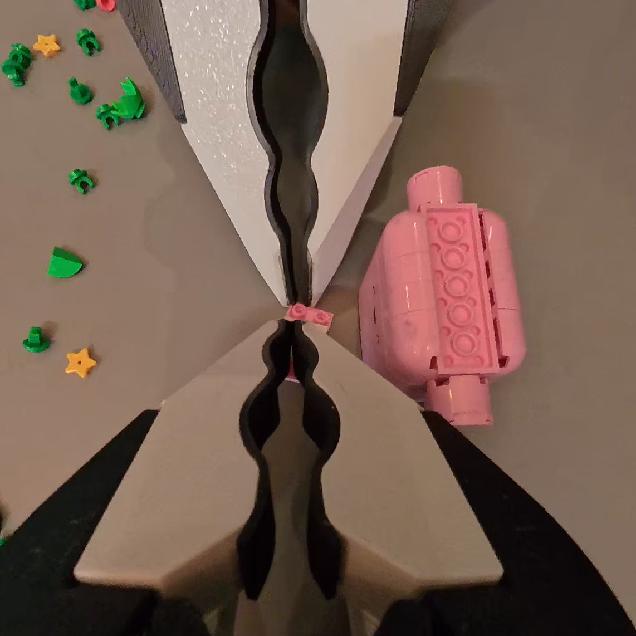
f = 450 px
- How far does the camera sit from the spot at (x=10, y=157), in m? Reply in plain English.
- The spot at (x=10, y=157) has a depth from the camera of 0.177 m.
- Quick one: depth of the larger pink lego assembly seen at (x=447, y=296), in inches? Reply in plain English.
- From the viewpoint of this photo, the larger pink lego assembly seen at (x=447, y=296) is 4.8 in away.
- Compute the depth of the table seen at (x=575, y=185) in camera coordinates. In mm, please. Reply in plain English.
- The table seen at (x=575, y=185) is at a depth of 195 mm.
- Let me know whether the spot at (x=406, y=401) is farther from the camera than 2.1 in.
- yes
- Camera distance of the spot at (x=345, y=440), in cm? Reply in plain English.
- The camera is separated from the spot at (x=345, y=440) by 8.7 cm.
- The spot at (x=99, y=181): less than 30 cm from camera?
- yes
